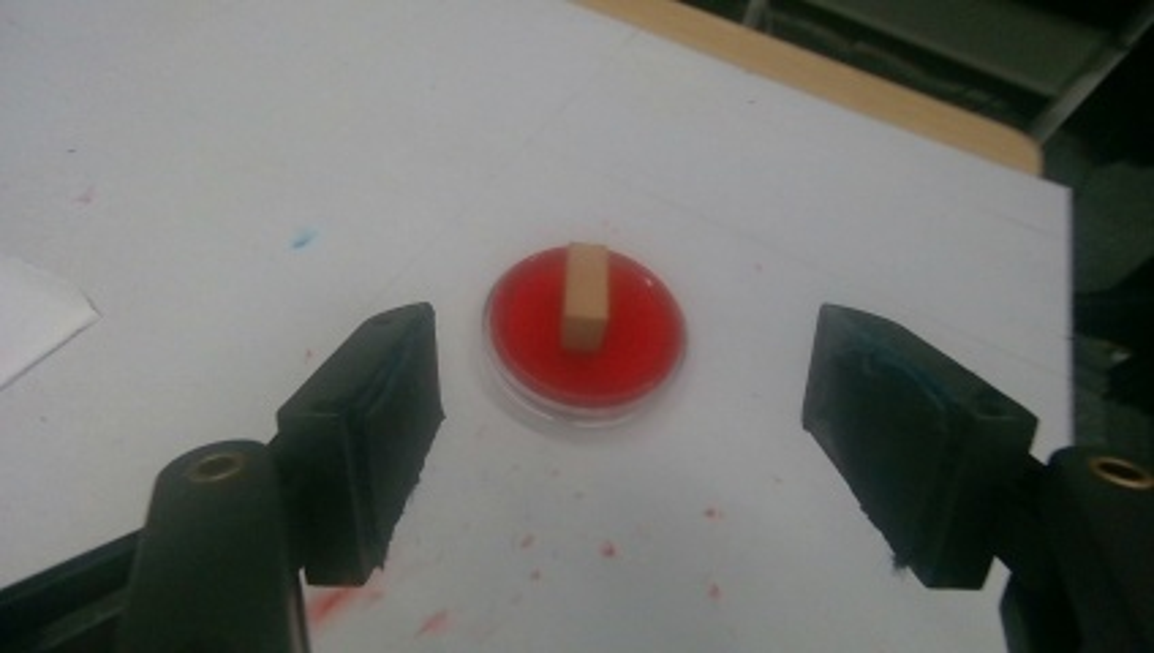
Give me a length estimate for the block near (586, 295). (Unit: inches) 1.6 inches
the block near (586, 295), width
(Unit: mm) 15 millimeters
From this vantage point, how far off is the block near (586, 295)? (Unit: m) 0.208 meters
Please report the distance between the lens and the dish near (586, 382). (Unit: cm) 21.3 centimeters
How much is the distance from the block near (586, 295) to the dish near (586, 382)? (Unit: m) 0.031 meters
